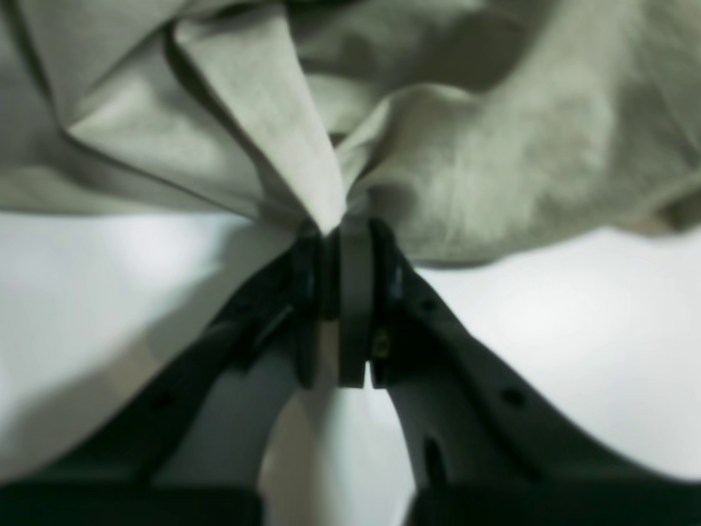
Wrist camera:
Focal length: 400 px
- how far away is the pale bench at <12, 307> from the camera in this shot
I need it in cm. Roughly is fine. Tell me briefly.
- Roughly 12 centimeters from the viewpoint.
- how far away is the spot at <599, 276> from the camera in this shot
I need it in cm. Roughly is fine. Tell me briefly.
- Roughly 14 centimeters from the viewpoint.
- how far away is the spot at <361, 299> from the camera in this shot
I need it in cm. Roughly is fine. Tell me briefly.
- Roughly 9 centimeters from the viewpoint.
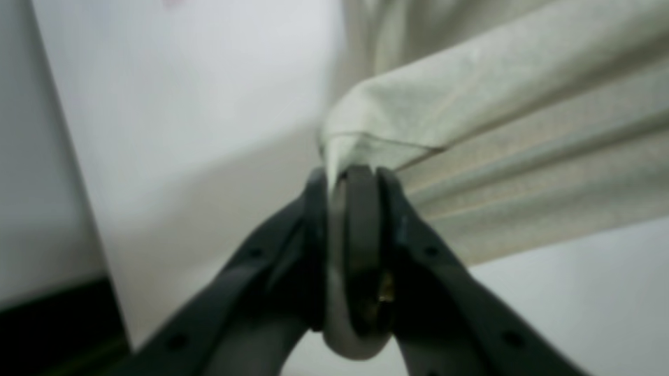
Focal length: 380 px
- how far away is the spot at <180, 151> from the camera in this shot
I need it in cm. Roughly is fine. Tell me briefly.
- Roughly 34 centimeters from the viewpoint.
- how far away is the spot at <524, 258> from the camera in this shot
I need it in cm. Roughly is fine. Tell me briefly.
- Roughly 23 centimeters from the viewpoint.
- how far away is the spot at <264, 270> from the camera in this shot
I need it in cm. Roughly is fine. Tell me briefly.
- Roughly 8 centimeters from the viewpoint.
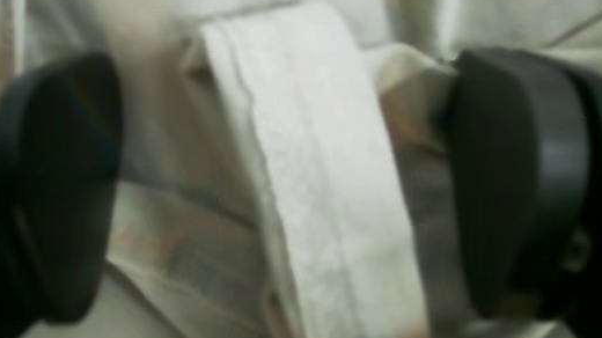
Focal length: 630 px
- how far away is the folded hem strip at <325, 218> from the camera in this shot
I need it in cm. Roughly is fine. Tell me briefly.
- Roughly 9 centimeters from the viewpoint.
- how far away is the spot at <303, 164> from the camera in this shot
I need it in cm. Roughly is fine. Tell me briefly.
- Roughly 9 centimeters from the viewpoint.
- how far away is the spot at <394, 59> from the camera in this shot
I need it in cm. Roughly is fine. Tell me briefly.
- Roughly 11 centimeters from the viewpoint.
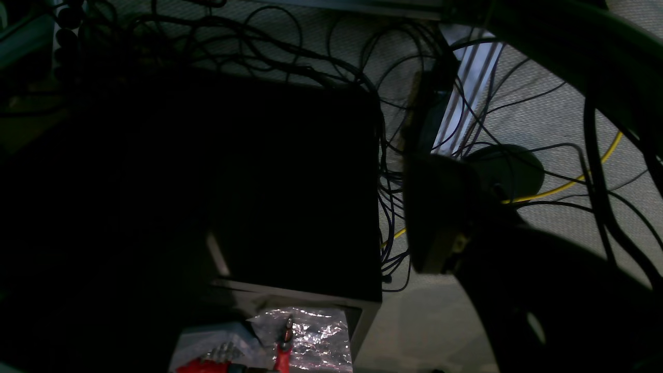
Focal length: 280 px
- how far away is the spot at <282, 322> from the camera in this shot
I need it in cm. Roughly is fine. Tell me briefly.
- Roughly 28 centimeters from the viewpoint.
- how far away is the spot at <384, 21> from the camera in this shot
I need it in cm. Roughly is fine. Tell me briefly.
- Roughly 54 centimeters from the viewpoint.
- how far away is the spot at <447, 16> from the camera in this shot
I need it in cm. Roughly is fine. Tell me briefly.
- Roughly 49 centimeters from the viewpoint.
